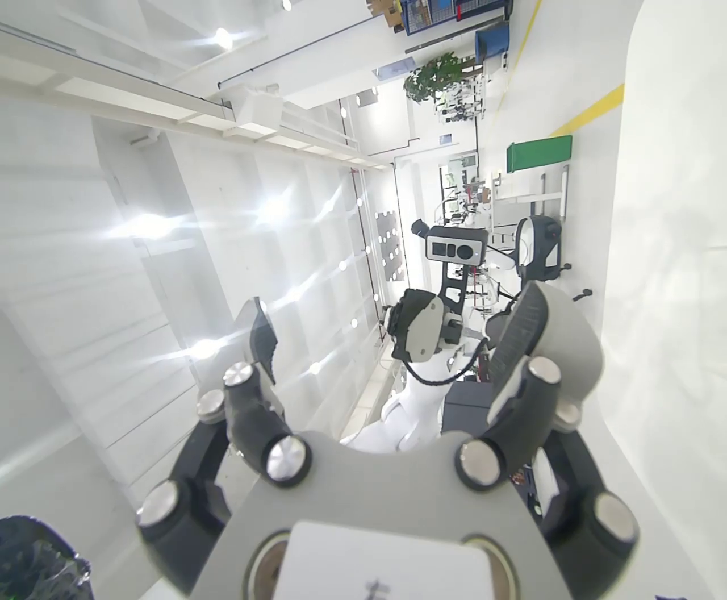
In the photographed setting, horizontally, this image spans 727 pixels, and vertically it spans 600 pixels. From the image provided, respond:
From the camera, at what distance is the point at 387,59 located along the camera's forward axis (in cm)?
364.0

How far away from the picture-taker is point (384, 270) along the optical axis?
8235 mm

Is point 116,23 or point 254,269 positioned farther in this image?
point 254,269

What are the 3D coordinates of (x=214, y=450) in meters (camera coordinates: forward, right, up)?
(0.084, -0.056, -0.056)

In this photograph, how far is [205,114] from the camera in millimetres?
3170

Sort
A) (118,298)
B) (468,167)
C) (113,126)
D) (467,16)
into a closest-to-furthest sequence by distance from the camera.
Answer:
(118,298), (113,126), (467,16), (468,167)

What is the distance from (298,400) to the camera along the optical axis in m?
5.038

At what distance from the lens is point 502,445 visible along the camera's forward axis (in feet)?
0.226

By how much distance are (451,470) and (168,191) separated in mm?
4658

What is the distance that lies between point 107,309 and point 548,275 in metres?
4.249

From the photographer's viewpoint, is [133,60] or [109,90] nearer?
[109,90]

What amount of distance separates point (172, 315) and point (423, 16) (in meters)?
5.200

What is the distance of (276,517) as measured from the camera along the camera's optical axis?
0.058m

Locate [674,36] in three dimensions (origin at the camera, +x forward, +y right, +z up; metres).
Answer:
(0.271, 0.315, 0.266)

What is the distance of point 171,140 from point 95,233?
1674mm

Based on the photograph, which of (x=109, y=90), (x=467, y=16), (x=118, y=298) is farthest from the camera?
(x=467, y=16)

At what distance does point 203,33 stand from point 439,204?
18.629 feet

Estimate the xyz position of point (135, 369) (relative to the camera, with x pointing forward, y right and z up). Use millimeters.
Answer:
(2758, -2717, -966)

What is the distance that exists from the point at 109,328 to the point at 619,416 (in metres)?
3.808

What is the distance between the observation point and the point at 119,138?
3.142 meters

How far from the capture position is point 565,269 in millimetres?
2138

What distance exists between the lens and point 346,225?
7.057 metres

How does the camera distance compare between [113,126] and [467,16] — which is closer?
[113,126]
